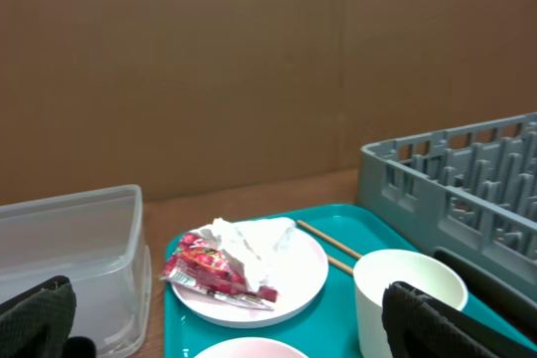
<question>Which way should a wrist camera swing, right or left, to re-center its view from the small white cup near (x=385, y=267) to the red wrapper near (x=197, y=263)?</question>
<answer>left</answer>
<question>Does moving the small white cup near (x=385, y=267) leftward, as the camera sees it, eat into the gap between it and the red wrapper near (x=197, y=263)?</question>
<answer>yes</answer>
